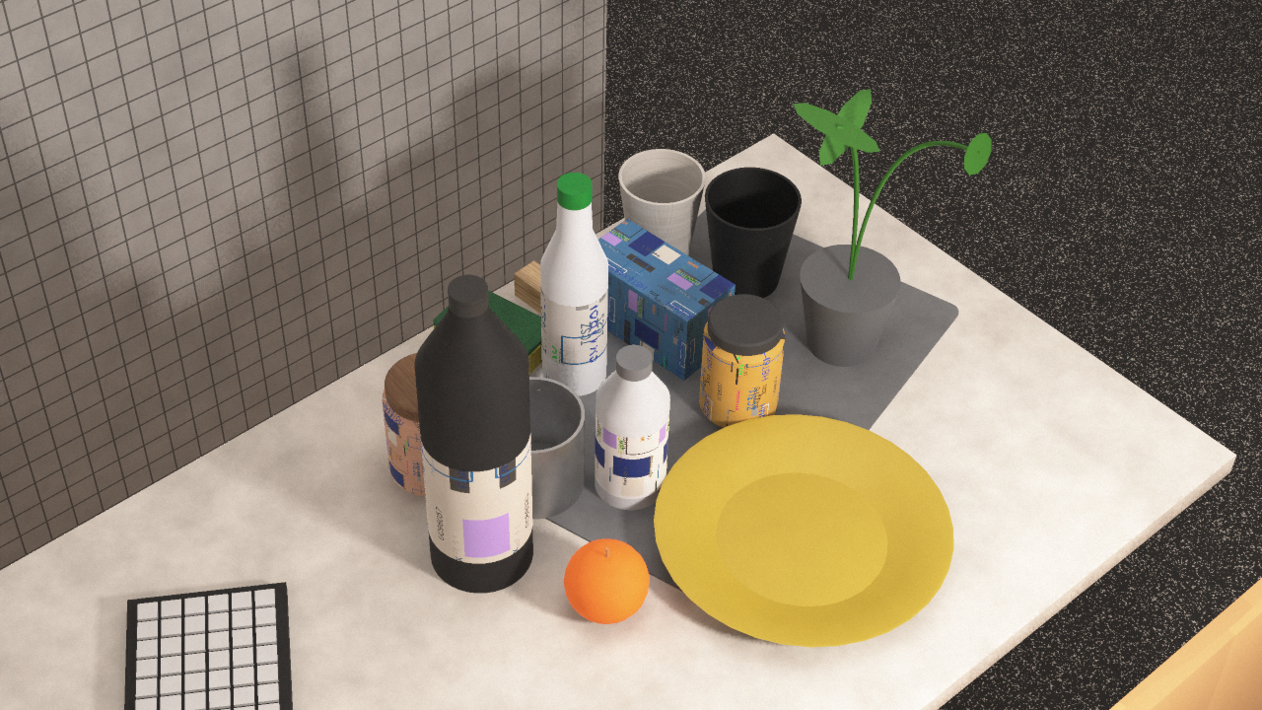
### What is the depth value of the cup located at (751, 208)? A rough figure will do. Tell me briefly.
About 1.9 metres from the camera.

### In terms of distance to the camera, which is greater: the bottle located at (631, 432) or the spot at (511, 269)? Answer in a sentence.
The spot at (511, 269) lies farther out.

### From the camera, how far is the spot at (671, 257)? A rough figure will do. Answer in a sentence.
It's about 1.8 metres away.

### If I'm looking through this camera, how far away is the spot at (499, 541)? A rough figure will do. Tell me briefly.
Depth: 1.6 metres.

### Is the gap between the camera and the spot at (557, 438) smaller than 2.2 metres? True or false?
true

